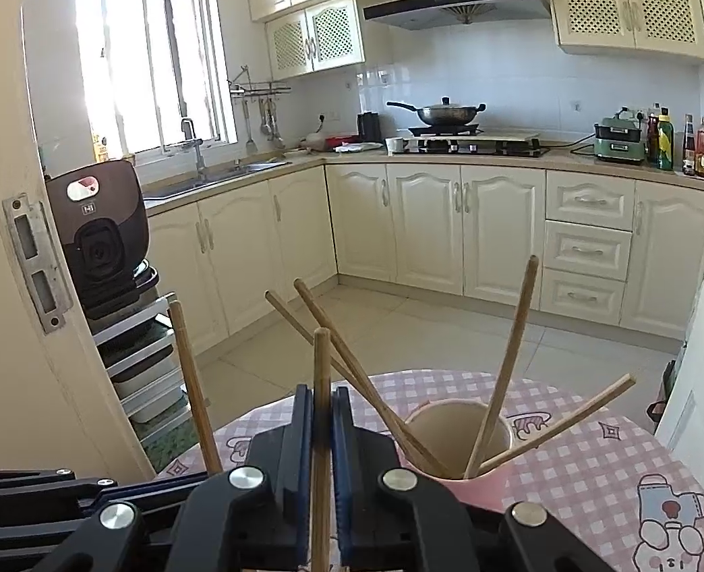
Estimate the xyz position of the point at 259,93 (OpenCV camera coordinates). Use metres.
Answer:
(-0.576, -1.252, 2.450)

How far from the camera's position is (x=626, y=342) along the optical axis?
158.3 cm

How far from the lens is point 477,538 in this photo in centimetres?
6.6

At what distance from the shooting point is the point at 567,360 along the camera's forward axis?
5.109 ft

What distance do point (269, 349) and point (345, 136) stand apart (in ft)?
4.856

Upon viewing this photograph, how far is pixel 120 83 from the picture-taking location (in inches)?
71.12

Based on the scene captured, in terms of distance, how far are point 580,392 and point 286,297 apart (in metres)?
1.498

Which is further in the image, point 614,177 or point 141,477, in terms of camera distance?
point 614,177

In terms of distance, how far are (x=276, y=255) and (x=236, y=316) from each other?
372 millimetres

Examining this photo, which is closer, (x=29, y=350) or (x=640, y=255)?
(x=29, y=350)

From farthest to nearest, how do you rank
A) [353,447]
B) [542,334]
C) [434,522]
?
[542,334]
[353,447]
[434,522]

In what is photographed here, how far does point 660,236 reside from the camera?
1348mm

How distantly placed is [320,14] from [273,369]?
6.695 ft

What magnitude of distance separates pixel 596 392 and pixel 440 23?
1982 millimetres

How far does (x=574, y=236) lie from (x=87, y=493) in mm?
1846

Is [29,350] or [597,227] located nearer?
[29,350]

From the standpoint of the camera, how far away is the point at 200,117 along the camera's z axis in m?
2.269

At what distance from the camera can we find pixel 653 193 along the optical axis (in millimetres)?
1314

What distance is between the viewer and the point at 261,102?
2493 mm

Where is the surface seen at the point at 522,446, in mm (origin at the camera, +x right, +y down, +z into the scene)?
(97, 89, 208)

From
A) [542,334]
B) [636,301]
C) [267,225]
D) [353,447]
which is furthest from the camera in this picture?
[267,225]

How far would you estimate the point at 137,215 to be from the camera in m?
0.809

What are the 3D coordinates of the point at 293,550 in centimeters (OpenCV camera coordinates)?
(-1.0, 4.7, 6.3)
